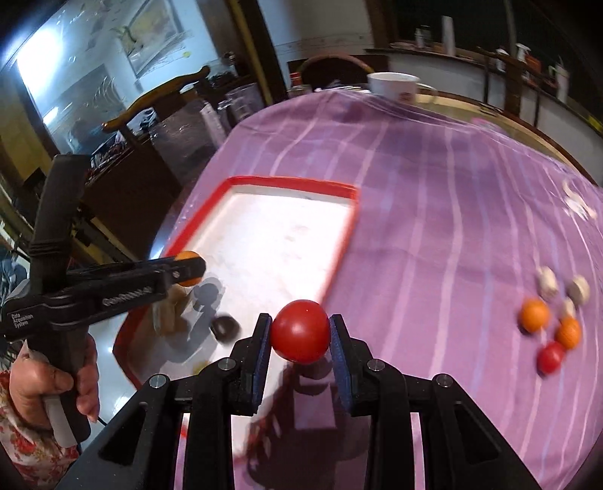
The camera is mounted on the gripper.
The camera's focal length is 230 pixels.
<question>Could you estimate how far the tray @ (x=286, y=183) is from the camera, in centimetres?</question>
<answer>around 29.2 cm</answer>
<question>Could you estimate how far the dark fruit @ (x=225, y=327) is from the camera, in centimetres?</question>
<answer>around 19.4 cm</answer>
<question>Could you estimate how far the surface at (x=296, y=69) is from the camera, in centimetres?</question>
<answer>around 137.6 cm</answer>
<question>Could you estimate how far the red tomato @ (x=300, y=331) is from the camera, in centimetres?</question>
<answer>around 10.5 cm</answer>
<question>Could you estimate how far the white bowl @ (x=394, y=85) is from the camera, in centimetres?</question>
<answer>around 30.8 cm</answer>
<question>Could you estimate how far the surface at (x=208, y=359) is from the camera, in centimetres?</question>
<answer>around 19.8 cm</answer>
